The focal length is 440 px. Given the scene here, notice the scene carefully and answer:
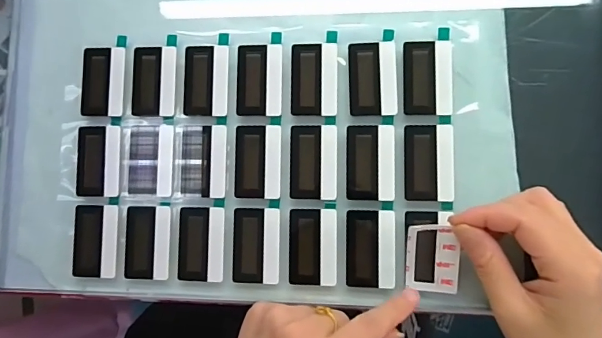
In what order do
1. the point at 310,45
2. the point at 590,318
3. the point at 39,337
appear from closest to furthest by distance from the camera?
the point at 590,318
the point at 310,45
the point at 39,337

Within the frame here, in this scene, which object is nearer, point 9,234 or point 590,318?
point 590,318

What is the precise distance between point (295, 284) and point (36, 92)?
0.256 metres

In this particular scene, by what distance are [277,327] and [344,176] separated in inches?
4.46

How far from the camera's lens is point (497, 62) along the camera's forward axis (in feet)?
1.061

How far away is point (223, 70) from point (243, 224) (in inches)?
4.61

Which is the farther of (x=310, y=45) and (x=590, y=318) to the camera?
(x=310, y=45)

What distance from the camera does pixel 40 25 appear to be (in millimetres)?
349

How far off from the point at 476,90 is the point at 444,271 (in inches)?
5.26

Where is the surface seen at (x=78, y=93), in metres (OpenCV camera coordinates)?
(-0.174, -0.060, 0.334)

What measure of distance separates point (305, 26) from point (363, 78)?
2.39 inches

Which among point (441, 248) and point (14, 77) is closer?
point (441, 248)

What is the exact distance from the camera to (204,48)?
331 millimetres

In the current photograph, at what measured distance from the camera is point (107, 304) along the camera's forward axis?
0.795 m

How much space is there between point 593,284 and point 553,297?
0.068ft

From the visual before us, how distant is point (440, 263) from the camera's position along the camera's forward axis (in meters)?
0.299

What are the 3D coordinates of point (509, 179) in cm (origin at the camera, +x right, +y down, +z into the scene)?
(14.7, 0.7, 31.5)

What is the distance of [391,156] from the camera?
12.43 inches

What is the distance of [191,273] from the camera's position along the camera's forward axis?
319mm

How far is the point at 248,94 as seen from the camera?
326 millimetres

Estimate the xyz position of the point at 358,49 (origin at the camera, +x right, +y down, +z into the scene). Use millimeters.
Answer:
(43, -88, 324)

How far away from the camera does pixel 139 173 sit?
0.326 meters

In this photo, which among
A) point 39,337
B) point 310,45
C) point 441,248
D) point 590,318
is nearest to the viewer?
point 590,318
